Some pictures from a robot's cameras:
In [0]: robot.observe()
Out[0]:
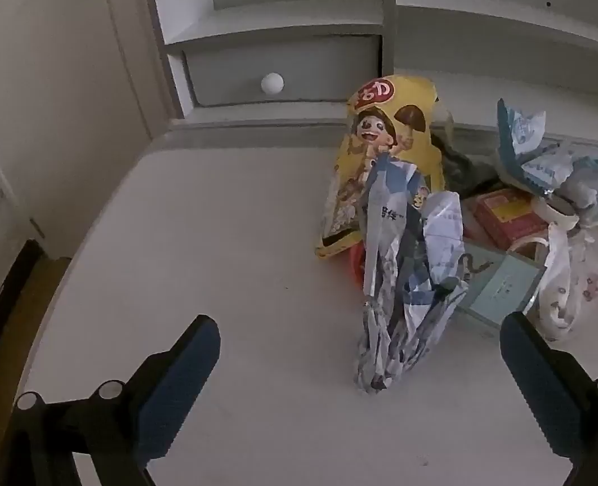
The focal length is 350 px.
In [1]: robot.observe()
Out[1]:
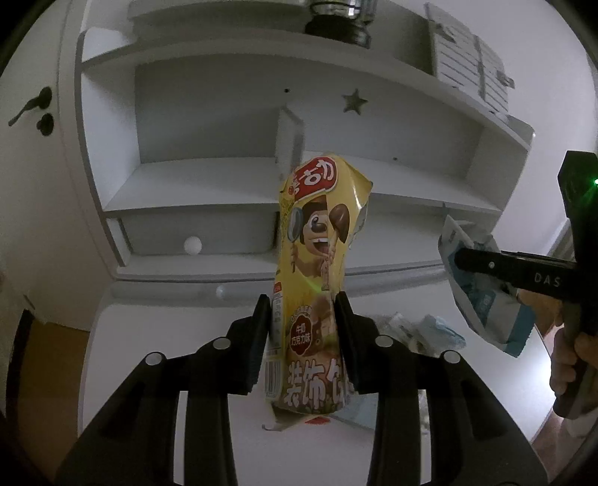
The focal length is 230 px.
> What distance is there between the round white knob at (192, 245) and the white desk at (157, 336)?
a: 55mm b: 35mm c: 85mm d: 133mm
d: 133mm
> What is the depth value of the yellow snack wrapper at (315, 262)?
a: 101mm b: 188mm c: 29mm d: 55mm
a: 101mm
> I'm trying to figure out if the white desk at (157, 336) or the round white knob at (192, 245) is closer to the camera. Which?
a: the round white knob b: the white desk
b: the white desk
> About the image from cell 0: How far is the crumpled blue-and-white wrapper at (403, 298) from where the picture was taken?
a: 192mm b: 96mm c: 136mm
c: 136mm
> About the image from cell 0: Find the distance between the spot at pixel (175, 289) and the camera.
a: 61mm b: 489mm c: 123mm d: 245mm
d: 245mm
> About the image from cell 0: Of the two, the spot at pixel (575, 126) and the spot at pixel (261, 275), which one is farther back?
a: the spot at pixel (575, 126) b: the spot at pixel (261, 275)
a: the spot at pixel (575, 126)
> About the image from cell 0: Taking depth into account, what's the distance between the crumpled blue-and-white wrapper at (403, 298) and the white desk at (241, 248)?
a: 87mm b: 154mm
b: 154mm
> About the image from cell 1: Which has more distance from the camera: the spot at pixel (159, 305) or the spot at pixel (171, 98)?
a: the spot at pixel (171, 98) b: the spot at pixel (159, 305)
a: the spot at pixel (171, 98)
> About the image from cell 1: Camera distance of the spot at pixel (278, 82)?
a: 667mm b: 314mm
b: 314mm
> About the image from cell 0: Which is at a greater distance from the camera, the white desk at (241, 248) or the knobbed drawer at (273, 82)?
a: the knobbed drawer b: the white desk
a: the knobbed drawer
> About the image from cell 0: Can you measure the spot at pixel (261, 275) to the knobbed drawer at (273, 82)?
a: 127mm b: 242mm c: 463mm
b: 242mm
